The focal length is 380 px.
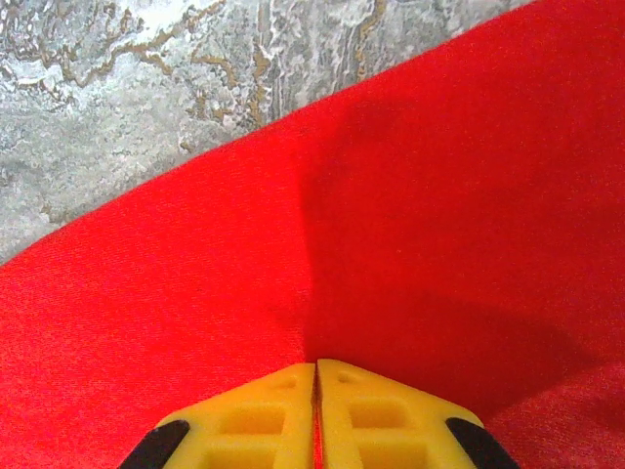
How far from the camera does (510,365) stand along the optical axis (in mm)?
79

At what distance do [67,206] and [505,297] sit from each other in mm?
129

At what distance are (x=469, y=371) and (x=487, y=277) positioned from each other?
0.021m

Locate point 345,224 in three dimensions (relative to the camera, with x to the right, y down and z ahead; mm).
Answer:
(7, -2, 86)

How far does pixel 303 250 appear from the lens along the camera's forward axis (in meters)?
0.091

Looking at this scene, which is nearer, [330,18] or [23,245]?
[330,18]

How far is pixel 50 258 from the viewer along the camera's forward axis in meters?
0.119

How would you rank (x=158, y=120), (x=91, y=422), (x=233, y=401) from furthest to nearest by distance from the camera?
1. (x=91, y=422)
2. (x=158, y=120)
3. (x=233, y=401)

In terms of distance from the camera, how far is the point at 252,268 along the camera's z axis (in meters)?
0.097

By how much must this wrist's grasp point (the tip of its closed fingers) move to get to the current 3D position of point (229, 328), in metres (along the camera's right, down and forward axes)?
(-0.024, -0.010, 0.009)

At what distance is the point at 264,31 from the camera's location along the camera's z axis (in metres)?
0.088

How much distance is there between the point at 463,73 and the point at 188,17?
6.9 centimetres

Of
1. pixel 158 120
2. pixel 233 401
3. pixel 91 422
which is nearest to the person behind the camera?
pixel 233 401

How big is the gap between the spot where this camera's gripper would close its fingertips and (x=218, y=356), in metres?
0.030

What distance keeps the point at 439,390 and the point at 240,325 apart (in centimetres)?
5.1

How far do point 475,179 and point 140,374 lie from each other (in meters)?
0.108

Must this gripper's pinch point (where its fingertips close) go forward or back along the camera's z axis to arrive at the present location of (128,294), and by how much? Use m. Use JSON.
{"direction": "forward", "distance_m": 0.019}

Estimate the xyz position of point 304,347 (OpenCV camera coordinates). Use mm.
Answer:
(-2, 28, 95)

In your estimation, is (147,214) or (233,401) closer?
(233,401)

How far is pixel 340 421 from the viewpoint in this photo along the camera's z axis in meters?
0.064

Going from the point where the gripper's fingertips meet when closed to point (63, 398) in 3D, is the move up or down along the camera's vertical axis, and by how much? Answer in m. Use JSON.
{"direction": "down", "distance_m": 0.020}

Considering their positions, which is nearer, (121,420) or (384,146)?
(384,146)

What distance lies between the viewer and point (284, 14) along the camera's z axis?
0.281ft

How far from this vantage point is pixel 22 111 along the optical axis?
0.124 metres

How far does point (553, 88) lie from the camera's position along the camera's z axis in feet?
0.225

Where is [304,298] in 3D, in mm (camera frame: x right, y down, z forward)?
(-2, 15, 93)

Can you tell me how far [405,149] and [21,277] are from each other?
12.7 cm
